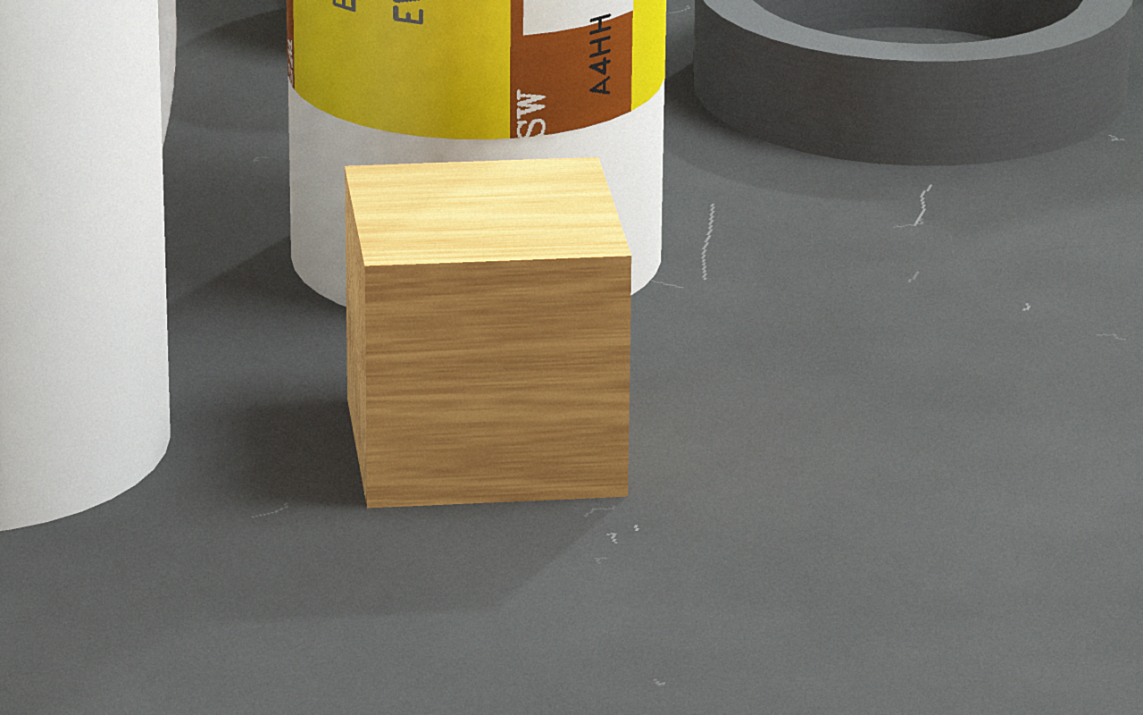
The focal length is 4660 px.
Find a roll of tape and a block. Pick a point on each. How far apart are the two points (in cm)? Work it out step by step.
Roll of tape: at (914, 83), depth ≈ 99.6 cm
Block: at (487, 332), depth ≈ 83.7 cm
Difference in the image plane ≈ 10.4 cm
Depth difference = 99.6 − 83.7 = 15.9 cm
Straight-line distance = √(difference in the image plane² + depth difference²) = √(10.4² + 15.9²) = 19.0 cm
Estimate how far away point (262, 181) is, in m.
0.992
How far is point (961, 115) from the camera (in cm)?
100.0
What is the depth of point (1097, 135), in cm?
102.1
